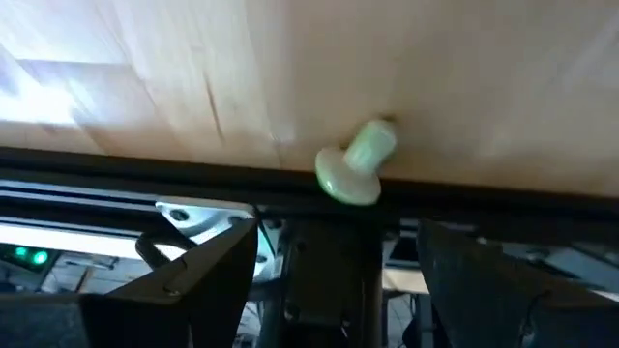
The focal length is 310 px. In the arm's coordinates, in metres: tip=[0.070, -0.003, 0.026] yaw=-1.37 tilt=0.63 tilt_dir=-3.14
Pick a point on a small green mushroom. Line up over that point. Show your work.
Small green mushroom: at (357, 164)
Going straight down, the gripper lands at: (348, 165)
Gap right in the image ≈ 0.003 m
Gap up in the image ≈ 0.000 m
Image right, in the arm's axes = (cos(yaw), sin(yaw)) = (cos(-1.37), sin(-1.37)) = (0.199, -0.980)
Image up, in the arm's axes = (-sin(yaw), cos(yaw)) = (0.980, 0.199)
Move = gap right · image right + gap up · image up = 0.003 · (0.199, -0.980) + 0.000 · (0.980, 0.199) = (0.001, -0.003) m
Goal = tip + move = (0.070, -0.003) + (0.001, -0.003) = (0.071, -0.006) m
Distance to move = √(0.001² + (-0.003)²) = 0.003 m
Lined up to begin with (within 0.02 m)? 0.003 < 0.02, so yes
